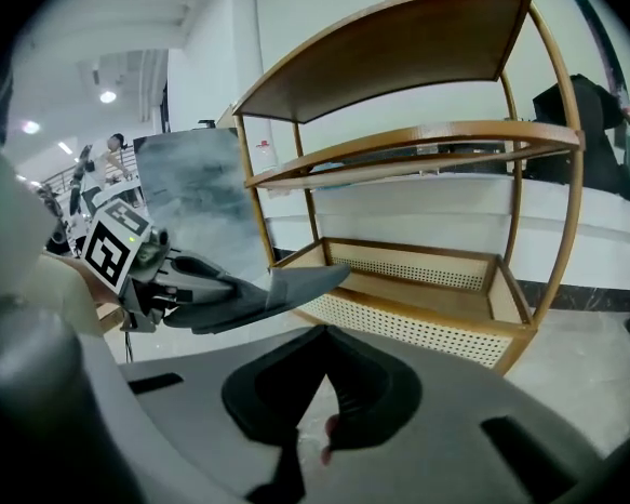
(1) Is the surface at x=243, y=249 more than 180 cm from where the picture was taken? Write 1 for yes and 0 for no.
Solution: 0
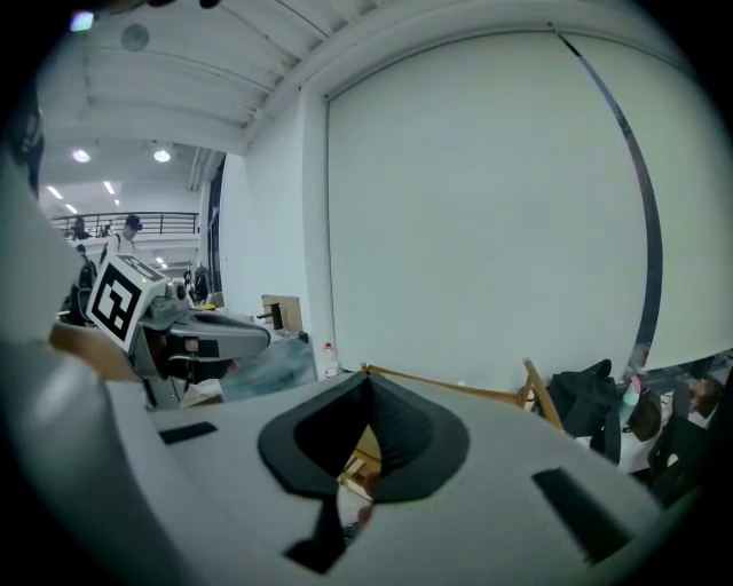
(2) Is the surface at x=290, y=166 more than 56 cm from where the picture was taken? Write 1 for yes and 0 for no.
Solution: 1
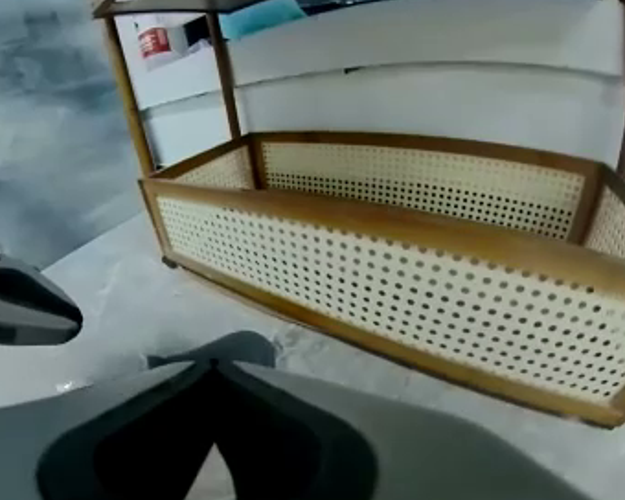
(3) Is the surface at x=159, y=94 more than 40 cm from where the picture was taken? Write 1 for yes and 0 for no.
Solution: 1
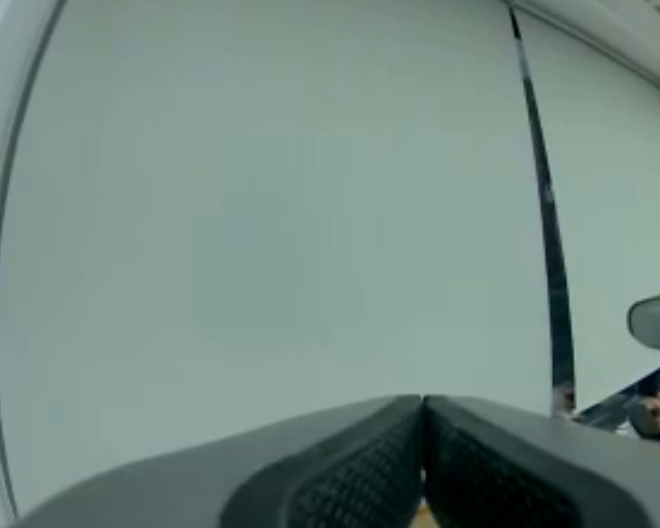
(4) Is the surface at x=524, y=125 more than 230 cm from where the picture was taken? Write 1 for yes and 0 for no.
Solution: 0
